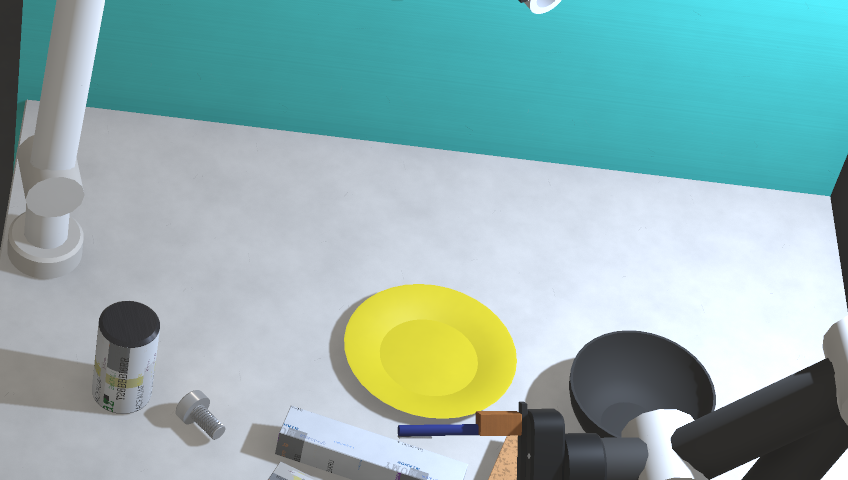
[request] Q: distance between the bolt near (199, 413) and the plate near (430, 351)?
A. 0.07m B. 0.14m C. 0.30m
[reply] C. 0.30m
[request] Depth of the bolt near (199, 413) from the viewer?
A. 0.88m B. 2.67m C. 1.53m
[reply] B. 2.67m
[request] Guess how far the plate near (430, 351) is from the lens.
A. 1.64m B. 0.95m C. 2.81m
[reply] C. 2.81m
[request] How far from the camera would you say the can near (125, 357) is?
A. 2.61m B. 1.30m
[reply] A. 2.61m
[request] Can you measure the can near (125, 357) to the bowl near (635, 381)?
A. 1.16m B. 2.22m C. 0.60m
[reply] C. 0.60m
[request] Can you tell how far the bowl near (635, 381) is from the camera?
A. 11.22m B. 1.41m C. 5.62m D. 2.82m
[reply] D. 2.82m
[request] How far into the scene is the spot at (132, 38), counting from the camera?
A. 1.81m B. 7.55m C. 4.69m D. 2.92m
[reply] D. 2.92m
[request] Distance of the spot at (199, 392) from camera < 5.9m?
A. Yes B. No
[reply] A. Yes
